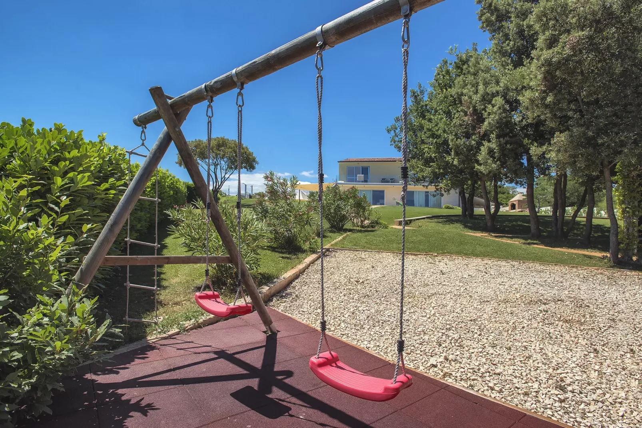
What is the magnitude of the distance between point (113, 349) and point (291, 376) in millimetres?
2083

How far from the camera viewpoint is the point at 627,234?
32.8ft

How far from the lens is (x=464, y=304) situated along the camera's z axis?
624 cm

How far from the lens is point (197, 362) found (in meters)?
3.75

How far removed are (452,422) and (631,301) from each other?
6.01 m

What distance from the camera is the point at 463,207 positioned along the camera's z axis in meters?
24.4

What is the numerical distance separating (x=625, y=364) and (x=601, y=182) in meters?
11.0

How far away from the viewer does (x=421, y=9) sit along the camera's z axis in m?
2.40

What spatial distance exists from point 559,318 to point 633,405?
2.54 meters

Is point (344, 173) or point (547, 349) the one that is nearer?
point (547, 349)

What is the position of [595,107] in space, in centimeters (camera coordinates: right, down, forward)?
(743, -288, 1002)

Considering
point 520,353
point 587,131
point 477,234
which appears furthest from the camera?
point 477,234

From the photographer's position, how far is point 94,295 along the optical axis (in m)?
5.43

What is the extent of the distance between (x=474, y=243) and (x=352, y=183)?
92.3ft

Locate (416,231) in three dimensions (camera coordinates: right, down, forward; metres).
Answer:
(3.98, 0.71, 15.42)

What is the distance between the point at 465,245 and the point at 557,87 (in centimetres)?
533

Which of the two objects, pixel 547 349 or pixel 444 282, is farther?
pixel 444 282

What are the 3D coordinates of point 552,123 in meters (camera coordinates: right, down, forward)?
(6.77, -2.66, 10.84)

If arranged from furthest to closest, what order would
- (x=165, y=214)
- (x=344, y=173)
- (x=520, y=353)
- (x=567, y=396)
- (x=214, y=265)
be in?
(x=344, y=173) → (x=165, y=214) → (x=214, y=265) → (x=520, y=353) → (x=567, y=396)

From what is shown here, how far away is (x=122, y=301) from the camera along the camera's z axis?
5582 mm

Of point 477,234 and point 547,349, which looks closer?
point 547,349

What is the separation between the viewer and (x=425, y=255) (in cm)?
1107

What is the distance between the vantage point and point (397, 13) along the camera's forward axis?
8.04 feet
